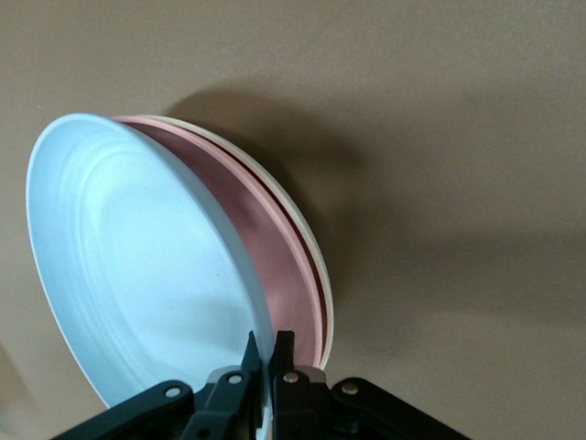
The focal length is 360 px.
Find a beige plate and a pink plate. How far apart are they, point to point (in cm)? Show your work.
Beige plate: pixel (312, 249), depth: about 16.9 cm
Pink plate: pixel (265, 238), depth: about 17.1 cm
Difference in the image plane: about 2.3 cm
Depth difference = 17.1 - 16.9 = 0.2 cm
Total distance = sqrt(difference in the image plane^2 + depth difference^2) = sqrt(2.3^2 + 0.2^2) = 2.3 cm
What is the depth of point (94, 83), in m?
0.232
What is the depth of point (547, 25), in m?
0.123
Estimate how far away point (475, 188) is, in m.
0.154
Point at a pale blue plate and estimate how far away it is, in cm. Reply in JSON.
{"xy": [136, 265], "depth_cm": 22.3}
